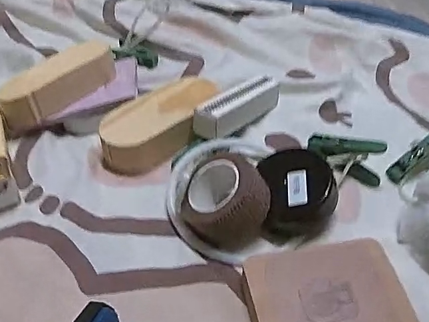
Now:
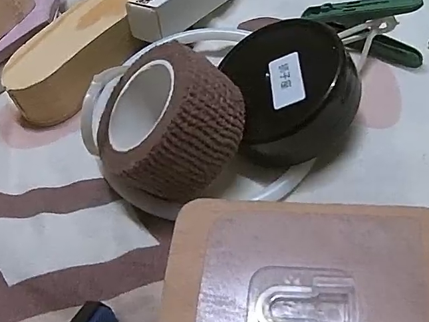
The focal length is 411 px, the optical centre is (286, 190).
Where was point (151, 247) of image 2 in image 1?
[202, 265]
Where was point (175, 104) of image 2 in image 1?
[239, 193]
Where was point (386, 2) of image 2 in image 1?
[363, 143]
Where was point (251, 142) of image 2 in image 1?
[272, 220]
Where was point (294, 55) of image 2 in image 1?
[303, 172]
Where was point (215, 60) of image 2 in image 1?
[253, 164]
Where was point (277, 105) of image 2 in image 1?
[290, 203]
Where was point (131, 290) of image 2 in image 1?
[189, 285]
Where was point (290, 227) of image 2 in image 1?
[287, 269]
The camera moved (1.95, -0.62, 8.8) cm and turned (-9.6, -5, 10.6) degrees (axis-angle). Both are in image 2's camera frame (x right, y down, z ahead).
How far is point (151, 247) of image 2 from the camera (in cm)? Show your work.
Same point in image 1: (202, 265)
Lens distortion: too large to triangulate
Depth by eye ≈ 11.1 cm
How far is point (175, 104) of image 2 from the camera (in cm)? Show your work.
Same point in image 1: (239, 193)
Lens distortion: small
Without the rotation = (239, 193) rotated by (9.6, 5, -10.6) degrees = (270, 129)
Disparity in x = 270 - 175 = 95 px
Pixels from centre = 270 - 286 = -16 px
Depth = (focal length × move right - pixels from centre × move ahead) / disparity = (411 × 1.95 - (-16) × 8.8) / 95 = (801.45 - (-140.8)) / 95 = 942.25 / 95 = 9.9 cm
